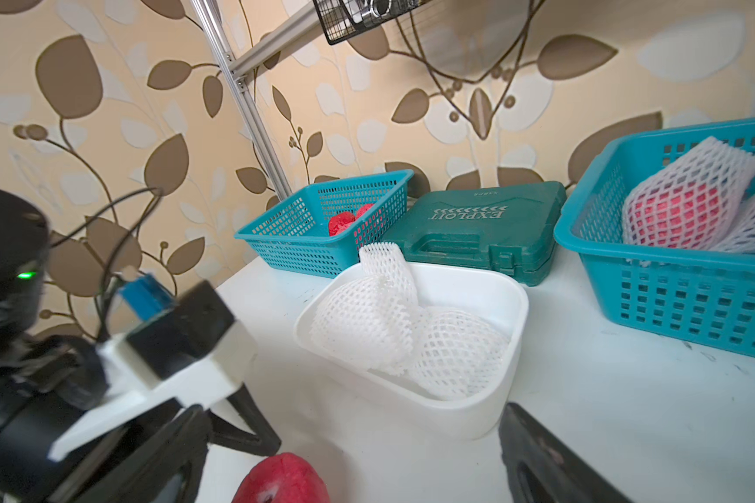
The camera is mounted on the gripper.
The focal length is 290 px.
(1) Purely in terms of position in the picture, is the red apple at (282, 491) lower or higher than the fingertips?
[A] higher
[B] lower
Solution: B
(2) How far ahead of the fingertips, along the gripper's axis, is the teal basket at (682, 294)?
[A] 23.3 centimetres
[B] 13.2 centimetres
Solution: B
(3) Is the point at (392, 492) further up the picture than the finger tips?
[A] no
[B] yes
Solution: A
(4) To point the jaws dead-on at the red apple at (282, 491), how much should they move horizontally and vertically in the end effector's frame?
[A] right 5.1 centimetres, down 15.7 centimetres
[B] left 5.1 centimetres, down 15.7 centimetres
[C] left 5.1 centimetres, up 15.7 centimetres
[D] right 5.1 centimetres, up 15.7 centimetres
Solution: B
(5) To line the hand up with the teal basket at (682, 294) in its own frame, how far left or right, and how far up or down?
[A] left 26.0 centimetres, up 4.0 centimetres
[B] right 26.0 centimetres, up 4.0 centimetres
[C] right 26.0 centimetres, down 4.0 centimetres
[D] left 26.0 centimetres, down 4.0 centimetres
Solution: C
